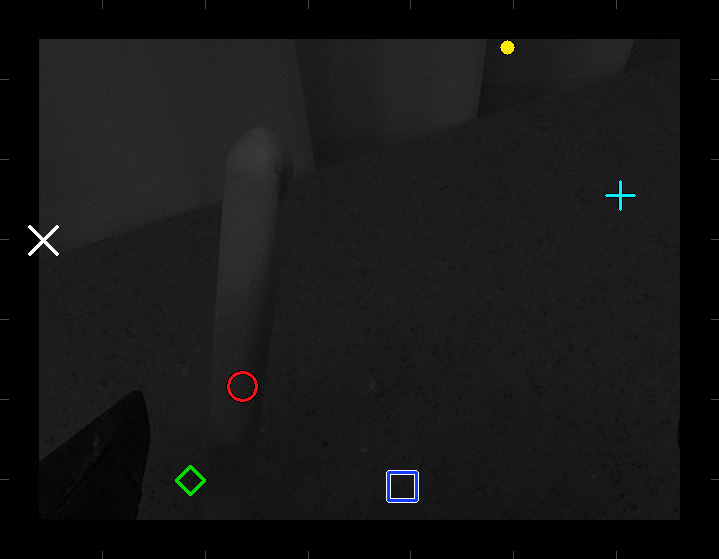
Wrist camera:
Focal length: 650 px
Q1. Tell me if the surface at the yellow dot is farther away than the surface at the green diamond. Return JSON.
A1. {"estimate": true}

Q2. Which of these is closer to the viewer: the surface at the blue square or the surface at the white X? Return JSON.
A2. {"estimate": "surface at the blue square"}

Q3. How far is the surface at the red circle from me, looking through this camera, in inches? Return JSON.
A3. {"estimate_in": 3.6}

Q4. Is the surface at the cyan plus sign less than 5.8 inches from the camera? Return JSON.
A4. {"estimate": false}

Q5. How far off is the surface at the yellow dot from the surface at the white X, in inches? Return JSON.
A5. {"estimate_in": 12.2}

